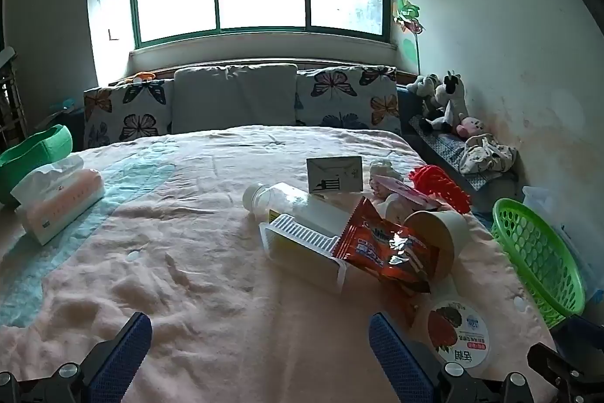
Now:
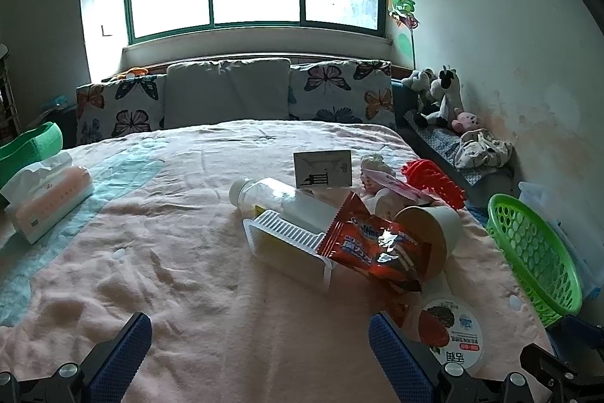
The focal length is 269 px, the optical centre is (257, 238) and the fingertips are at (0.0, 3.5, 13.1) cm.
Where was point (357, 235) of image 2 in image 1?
[369, 238]
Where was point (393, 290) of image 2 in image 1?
[403, 291]
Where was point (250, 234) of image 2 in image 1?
[266, 237]
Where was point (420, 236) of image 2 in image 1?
[429, 239]
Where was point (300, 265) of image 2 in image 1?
[314, 268]
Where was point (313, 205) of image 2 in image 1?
[325, 209]
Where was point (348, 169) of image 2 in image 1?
[359, 175]
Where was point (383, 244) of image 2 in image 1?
[394, 247]
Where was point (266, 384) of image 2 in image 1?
[283, 384]
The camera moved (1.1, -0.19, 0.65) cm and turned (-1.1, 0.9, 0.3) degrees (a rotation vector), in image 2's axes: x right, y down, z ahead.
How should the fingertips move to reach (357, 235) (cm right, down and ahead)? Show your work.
In image 1: (369, 238)
Lens distortion: small
Without the rotation = (369, 238) rotated by (1.1, -0.9, -0.3) degrees = (364, 232)
Parallax in x = 364 − 357 = 7 px, too small to triangulate
Estimated depth ≈ 21.4 cm
Right of the camera ≈ 8.4 cm
Down from the camera ≈ -0.3 cm
From the fingertips = (right, down, depth) − fingertips = (8.4, -0.3, 21.4) − (0.0, 3.5, 13.1) = (8.4, -3.8, 8.3) cm
Between the fingers? no
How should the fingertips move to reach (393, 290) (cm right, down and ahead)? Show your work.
In image 1: (403, 291)
Lens distortion: too large to triangulate
Estimated depth ≈ 22.6 cm
Right of the camera ≈ 12.8 cm
Down from the camera ≈ 4.8 cm
From the fingertips = (right, down, depth) − fingertips = (12.8, 4.8, 22.6) − (0.0, 3.5, 13.1) = (12.8, 1.3, 9.5) cm
Between the fingers? no
